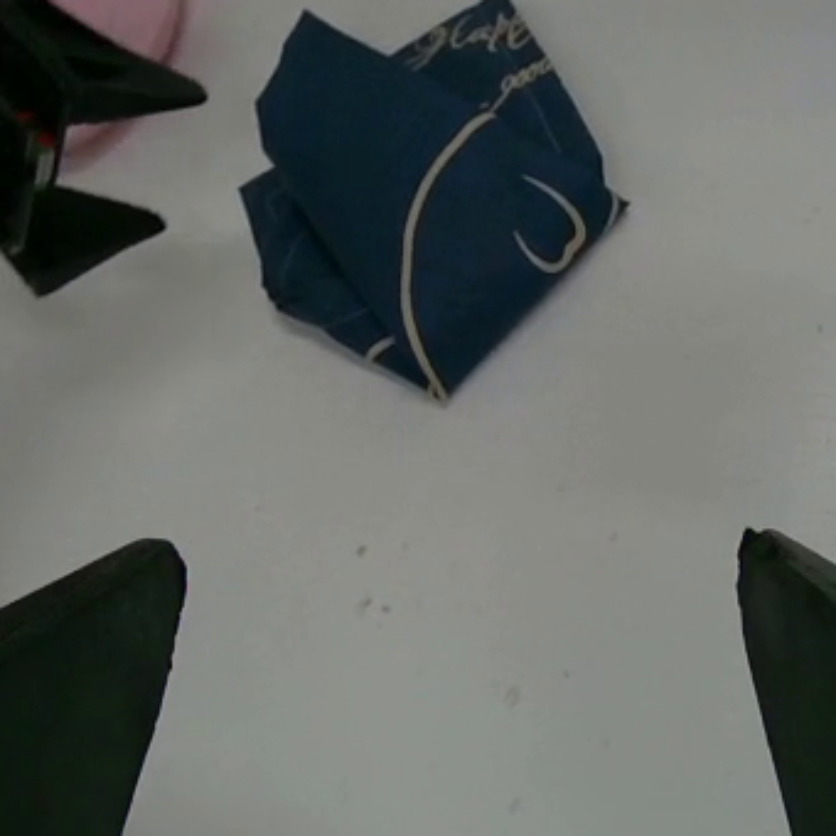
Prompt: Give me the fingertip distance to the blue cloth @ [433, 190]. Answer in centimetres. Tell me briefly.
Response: Distance is 35.1cm.

